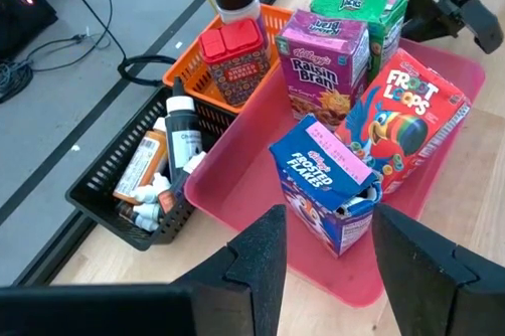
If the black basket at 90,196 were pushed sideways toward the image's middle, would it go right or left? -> right
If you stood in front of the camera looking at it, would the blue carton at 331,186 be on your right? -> no
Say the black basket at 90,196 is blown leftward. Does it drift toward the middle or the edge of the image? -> the edge
